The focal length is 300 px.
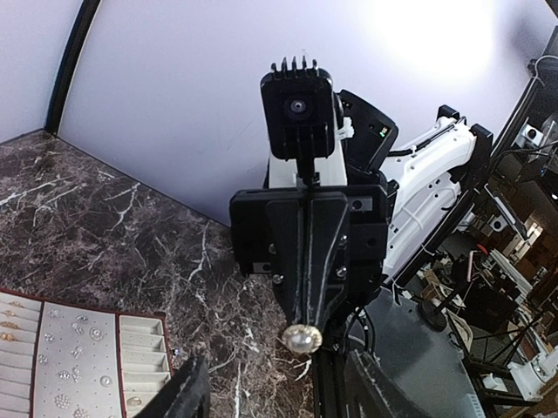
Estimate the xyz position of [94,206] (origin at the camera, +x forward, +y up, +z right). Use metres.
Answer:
(0.464, 0.006, -0.311)

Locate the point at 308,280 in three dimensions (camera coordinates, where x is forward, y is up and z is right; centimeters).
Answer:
(12.8, -3.1, 1.6)

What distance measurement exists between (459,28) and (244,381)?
786mm

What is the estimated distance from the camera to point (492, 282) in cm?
269.7

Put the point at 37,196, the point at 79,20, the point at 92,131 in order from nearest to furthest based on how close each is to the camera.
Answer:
1. the point at 37,196
2. the point at 79,20
3. the point at 92,131

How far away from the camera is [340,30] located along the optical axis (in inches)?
20.42

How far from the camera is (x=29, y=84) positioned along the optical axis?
460 millimetres

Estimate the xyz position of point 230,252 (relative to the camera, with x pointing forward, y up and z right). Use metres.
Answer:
(0.568, -0.080, -0.078)

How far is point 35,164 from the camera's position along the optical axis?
17.65 inches

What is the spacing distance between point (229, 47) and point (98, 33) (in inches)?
12.92

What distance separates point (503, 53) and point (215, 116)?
2.303ft

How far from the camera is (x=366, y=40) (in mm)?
525

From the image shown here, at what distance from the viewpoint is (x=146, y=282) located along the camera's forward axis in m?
0.400

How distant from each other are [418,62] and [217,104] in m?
0.441

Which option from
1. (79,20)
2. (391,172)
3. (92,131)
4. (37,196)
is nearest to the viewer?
(391,172)

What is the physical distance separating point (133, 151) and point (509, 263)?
4.608 metres

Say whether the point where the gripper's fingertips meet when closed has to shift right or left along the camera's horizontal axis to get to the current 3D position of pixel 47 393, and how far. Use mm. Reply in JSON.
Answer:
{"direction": "left", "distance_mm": 209}

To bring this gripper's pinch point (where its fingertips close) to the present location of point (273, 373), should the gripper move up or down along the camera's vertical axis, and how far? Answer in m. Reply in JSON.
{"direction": "down", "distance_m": 0.173}

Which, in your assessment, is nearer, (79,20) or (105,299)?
(105,299)

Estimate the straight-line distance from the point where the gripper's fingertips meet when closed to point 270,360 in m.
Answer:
0.342

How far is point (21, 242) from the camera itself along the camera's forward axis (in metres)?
0.315

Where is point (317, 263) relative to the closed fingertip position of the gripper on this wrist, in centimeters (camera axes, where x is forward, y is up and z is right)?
(4.3, 3.0, 1.9)

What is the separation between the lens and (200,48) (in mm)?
547

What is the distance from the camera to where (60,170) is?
482 mm

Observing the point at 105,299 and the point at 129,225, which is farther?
the point at 129,225

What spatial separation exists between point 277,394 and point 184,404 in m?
0.351

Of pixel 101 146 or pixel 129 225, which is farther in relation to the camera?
pixel 101 146
